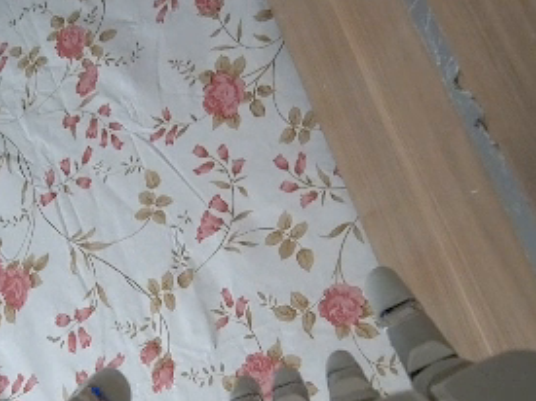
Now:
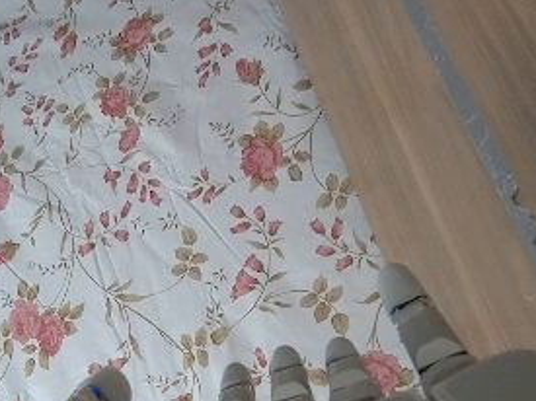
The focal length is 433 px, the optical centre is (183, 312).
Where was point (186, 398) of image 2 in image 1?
[154, 342]
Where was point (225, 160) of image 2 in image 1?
[186, 99]
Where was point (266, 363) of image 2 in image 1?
[232, 304]
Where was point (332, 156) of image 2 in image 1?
[295, 89]
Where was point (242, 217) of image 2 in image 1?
[205, 156]
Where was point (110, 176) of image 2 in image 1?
[69, 121]
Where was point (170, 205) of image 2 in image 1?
[132, 148]
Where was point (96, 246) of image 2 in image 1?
[58, 194]
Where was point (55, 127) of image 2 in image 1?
[10, 72]
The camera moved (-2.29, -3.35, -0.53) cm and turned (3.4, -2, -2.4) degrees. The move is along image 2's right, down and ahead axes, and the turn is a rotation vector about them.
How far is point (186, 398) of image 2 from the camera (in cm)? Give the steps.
Same point in image 1: (154, 342)
Lens distortion: small, but non-square pixels can throw off triangulation
Depth by eye ~ 53.8 cm
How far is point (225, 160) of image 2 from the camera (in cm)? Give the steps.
Same point in image 1: (186, 99)
Lens distortion: small, but non-square pixels can throw off triangulation
Depth by eye ~ 58.5 cm
